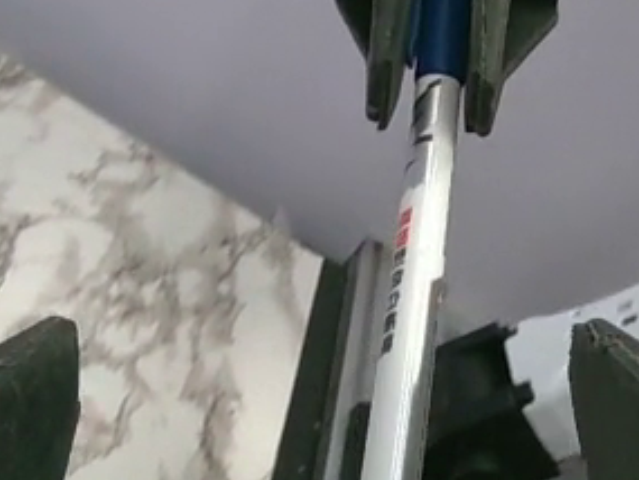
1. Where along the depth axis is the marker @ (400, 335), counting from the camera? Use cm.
15.9cm
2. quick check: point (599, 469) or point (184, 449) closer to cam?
Point (599, 469)
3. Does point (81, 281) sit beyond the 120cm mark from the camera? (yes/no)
No
